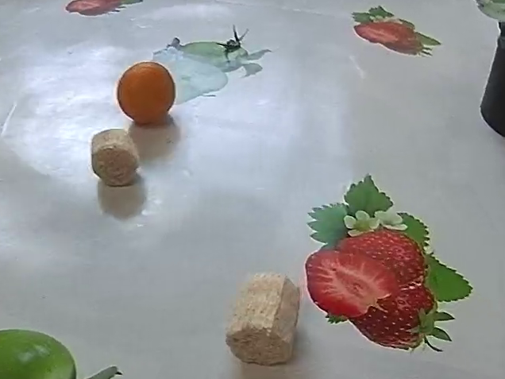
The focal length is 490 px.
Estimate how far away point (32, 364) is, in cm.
18.5
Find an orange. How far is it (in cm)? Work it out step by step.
Location: (144, 90)
Edges: (117, 92), (175, 92)
Size in the image = 175 - 117 = 58 px
Real size ≈ 3.3 cm
Distance = focal length × real size / size in the image = 490 × 3.3 / 58 = 27.9 cm
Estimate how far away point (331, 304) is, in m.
0.194
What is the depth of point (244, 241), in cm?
21.8
